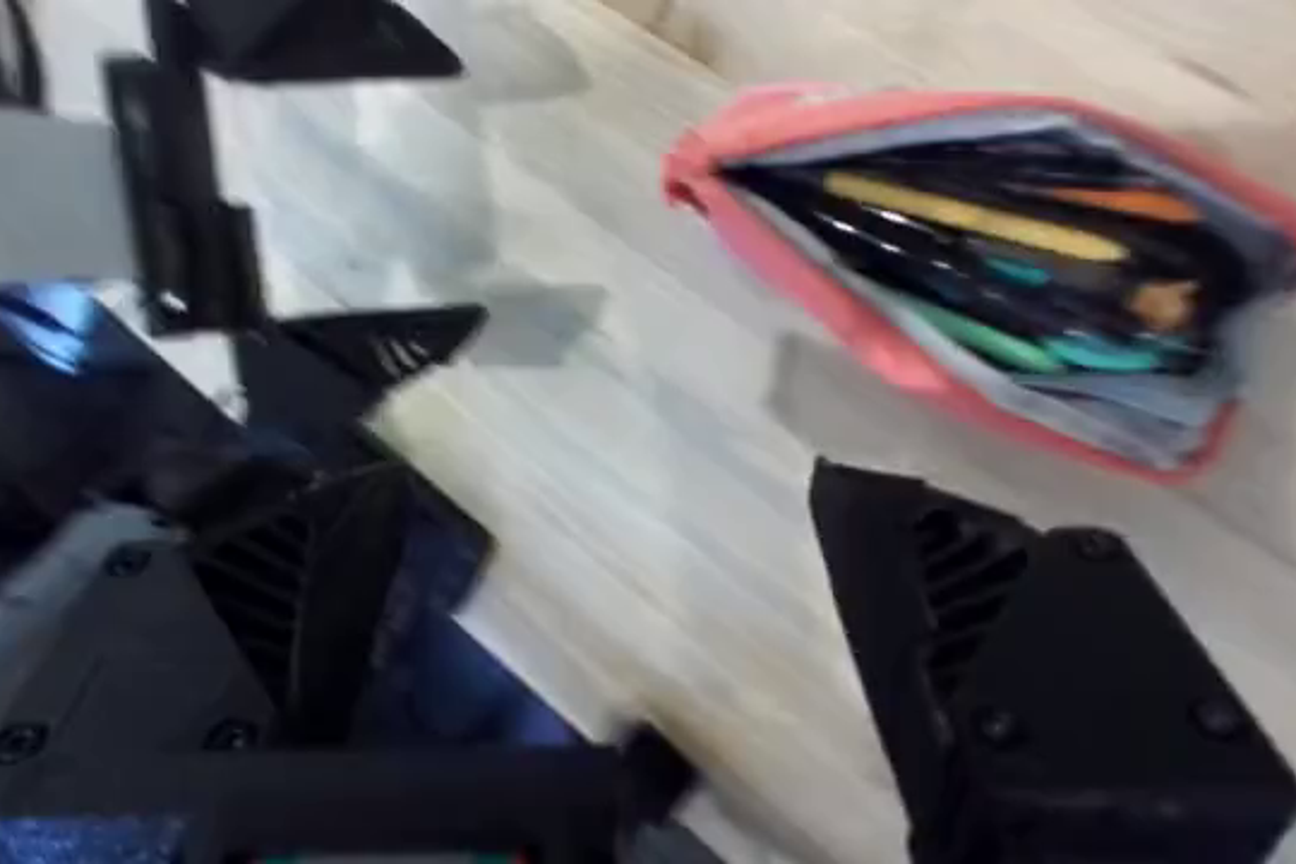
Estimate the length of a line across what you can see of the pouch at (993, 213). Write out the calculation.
Physical size ≈ 10.6 cm
Edge pixels: (909, 390), (1049, 98)
Size in the image = √((1049 − 909)² + (390 − 98)²) = 324 px
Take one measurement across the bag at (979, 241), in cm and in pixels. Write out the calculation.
Physical size ≈ 10.6 cm
Edge pixels: (906, 389), (1050, 100)
Size in the image = √((1050 − 906)² + (389 − 100)²) = 323 px
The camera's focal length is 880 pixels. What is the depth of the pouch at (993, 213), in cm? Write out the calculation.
Depth = focal length × physical size ÷ size in the image = 880 × 10.6 ÷ 324 = 28.8 cm
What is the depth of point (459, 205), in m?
0.489
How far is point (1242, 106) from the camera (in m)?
0.322
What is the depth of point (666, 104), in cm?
42.2
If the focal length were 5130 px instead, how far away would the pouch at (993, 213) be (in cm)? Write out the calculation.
Depth = focal length × physical size ÷ size in the image = 5130 × 10.6 ÷ 324 = 167.8 cm
